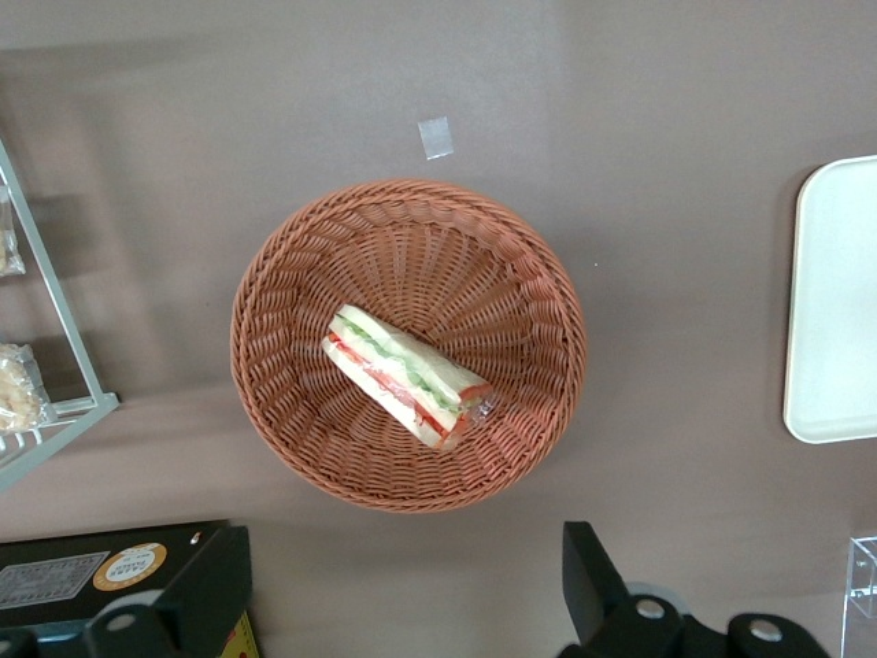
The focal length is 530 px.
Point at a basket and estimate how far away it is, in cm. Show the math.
Position in the image: (288, 410)
Endpoints: (230, 346), (585, 346)
Apparent span = 585 - 230 = 355 px
Actual span ≈ 29.3 cm
Depth = focal length * actual span / apparent span = 530 * 29.3 / 355 = 43.7 cm
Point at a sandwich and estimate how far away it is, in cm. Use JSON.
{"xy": [409, 377], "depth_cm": 40.2}
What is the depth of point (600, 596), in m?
0.11
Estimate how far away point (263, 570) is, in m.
0.57
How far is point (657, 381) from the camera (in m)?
0.51
